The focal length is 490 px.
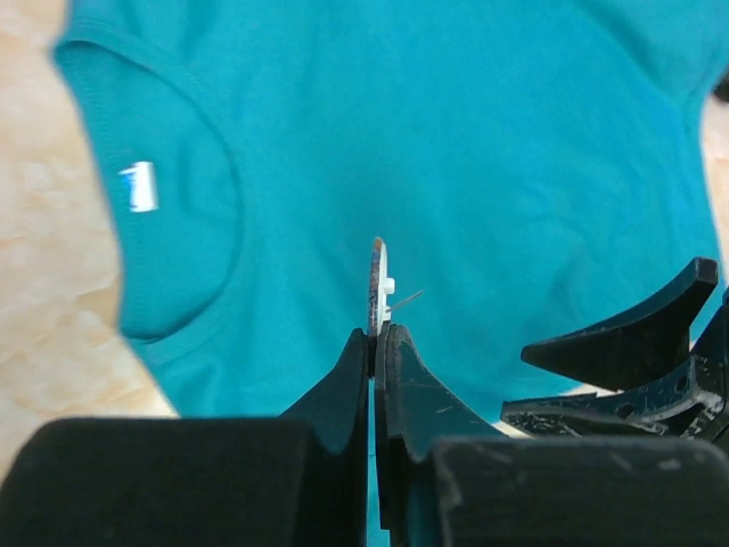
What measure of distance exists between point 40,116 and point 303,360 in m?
0.203

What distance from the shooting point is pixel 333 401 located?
90mm

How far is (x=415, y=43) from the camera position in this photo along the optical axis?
0.374 metres

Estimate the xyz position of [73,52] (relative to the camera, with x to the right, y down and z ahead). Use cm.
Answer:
(-16.3, -12.4, 28.0)

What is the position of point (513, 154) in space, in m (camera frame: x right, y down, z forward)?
(0.125, -0.100, 0.410)

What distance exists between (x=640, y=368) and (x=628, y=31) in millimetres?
351

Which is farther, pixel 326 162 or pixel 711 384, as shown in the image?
pixel 326 162

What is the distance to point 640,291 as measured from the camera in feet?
1.515

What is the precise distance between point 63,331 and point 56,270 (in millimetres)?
33

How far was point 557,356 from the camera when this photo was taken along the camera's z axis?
0.987 feet

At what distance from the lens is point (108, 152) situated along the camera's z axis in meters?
0.282

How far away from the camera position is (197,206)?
29.7 cm

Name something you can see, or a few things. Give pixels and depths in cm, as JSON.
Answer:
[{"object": "T-shirt", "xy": [484, 138], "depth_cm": 39.8}]

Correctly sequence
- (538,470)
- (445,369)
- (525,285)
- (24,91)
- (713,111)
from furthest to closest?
1. (713,111)
2. (525,285)
3. (445,369)
4. (24,91)
5. (538,470)

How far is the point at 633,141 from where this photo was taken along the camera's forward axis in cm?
47.4

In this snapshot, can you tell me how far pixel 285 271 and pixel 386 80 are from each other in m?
0.163

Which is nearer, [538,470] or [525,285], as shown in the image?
[538,470]

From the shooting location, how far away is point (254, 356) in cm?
29.8
